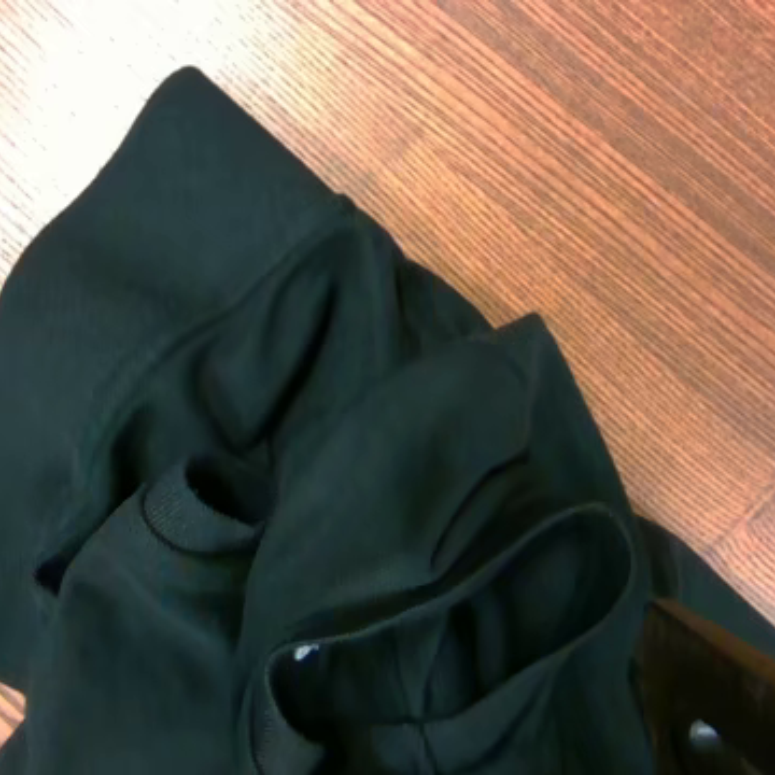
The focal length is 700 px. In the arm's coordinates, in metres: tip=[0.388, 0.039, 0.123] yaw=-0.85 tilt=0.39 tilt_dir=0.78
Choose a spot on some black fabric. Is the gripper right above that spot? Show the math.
Black fabric: pixel (278, 541)
Where the gripper would land: (305, 479)
Gap right in the image ~ -0.007 m
Gap up in the image ~ -0.016 m
Image right, in the arm's axes = (cos(yaw), sin(yaw)) = (cos(-0.85), sin(-0.85)) = (0.660, -0.751)
Image up, in the arm's axes = (-sin(yaw), cos(yaw)) = (0.751, 0.660)
Move = gap right * image right + gap up * image up = -0.007 * (0.660, -0.751) + (-0.016) * (0.751, 0.660) = (-0.017, -0.005) m
New position = tip + move = (0.388, 0.039) + (-0.017, -0.005) = (0.371, 0.034) m
Distance to move = sqrt((-0.017)**2 + (-0.005)**2) = 0.018 m
Lined up (within 0.02 m)? 0.018 < 0.02, so yes
